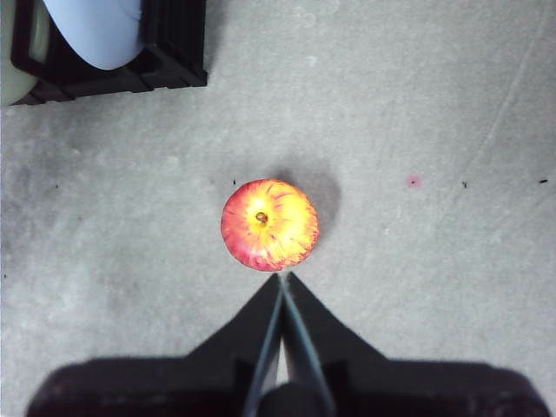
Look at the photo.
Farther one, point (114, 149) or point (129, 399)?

point (114, 149)

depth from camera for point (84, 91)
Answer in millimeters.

425

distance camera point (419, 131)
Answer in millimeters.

324

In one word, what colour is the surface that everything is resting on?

Grey

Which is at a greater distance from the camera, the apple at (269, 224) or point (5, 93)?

point (5, 93)

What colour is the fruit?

The fruit is red and yellow.

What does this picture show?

A view from above shows a round fruit on a plain surface, with a black rack holding rounded items in one corner and a dark gripper reaching in.

